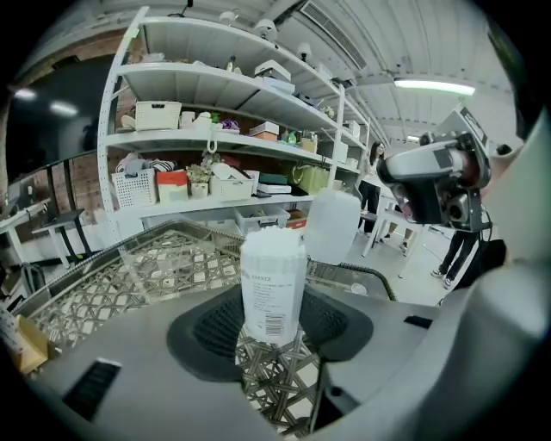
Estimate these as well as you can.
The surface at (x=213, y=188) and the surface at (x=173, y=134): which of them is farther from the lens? The surface at (x=213, y=188).
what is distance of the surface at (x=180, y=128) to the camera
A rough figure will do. 58 cm.
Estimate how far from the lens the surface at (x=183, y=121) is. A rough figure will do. 67 cm.
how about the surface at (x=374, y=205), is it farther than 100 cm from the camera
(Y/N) Y.
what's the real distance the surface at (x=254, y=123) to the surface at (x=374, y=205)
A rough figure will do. 212 cm.
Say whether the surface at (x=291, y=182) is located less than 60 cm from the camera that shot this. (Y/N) N.
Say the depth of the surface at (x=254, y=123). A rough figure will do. 129 cm.
